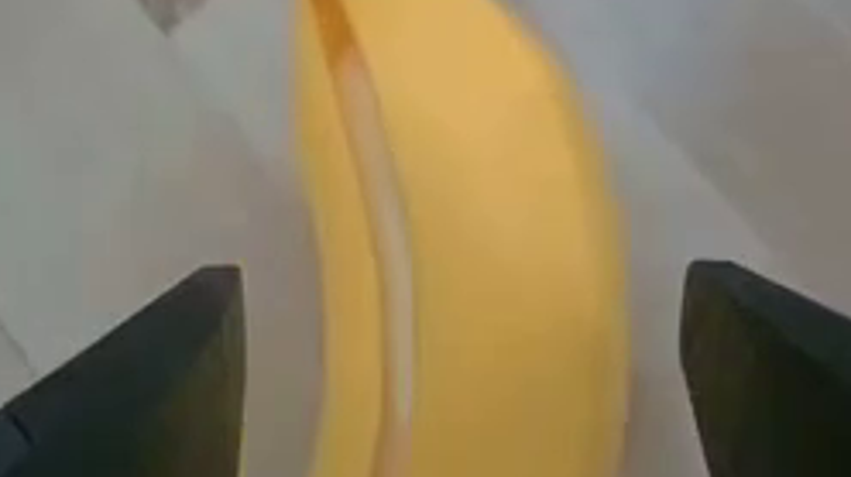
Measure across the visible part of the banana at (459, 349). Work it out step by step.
True size ≈ 3.3 cm
Edge pixels: (324, 333), (631, 370)
Size in the image = √((631 − 324)² + (370 − 333)²) = 309 px
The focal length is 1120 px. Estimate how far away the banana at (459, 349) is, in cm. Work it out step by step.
Distance = focal length × true size / size in the image = 1120 × 3.3 / 309 = 12.0 cm
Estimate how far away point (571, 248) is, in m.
0.12
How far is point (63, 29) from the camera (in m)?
0.16
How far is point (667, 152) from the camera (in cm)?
14.9
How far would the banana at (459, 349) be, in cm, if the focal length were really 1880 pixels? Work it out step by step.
Distance = focal length × true size / size in the image = 1880 × 3.3 / 309 = 20.1 cm
